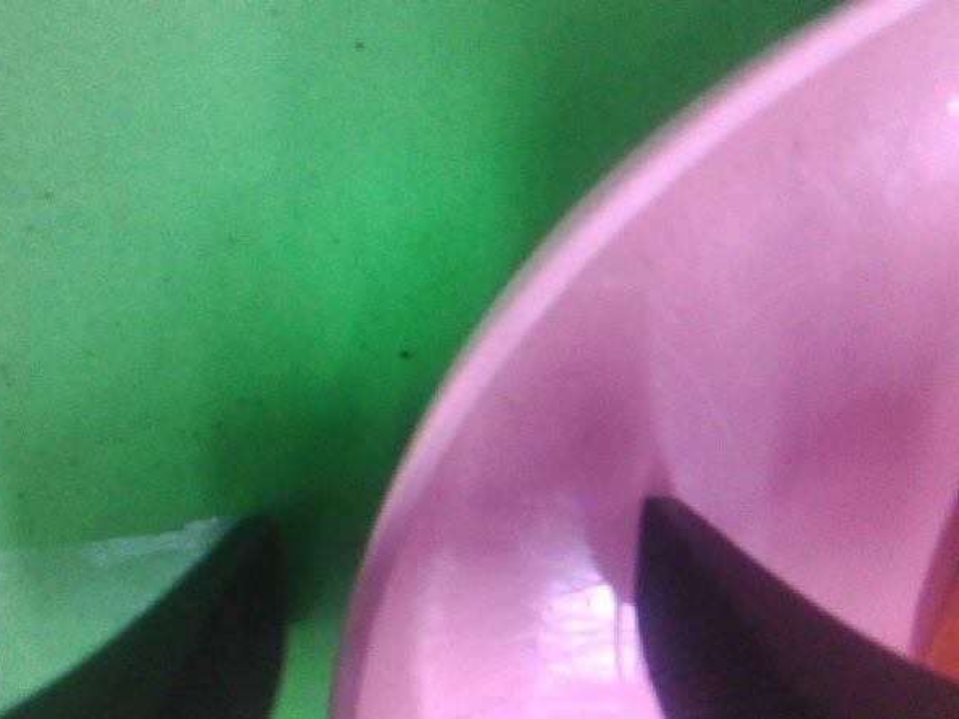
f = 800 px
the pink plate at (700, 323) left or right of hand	right
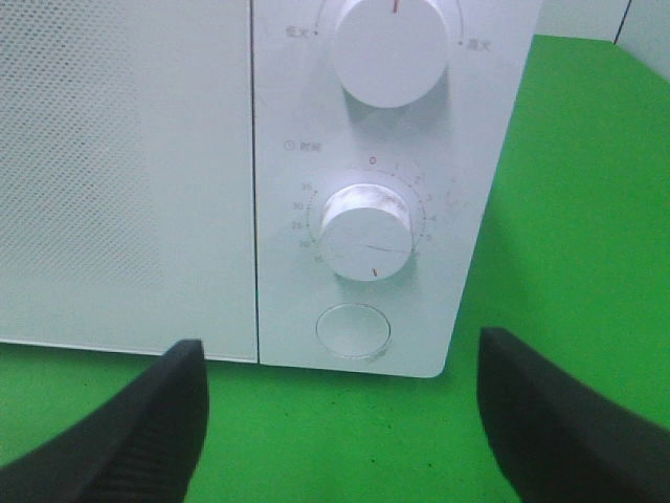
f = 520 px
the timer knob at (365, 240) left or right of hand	right
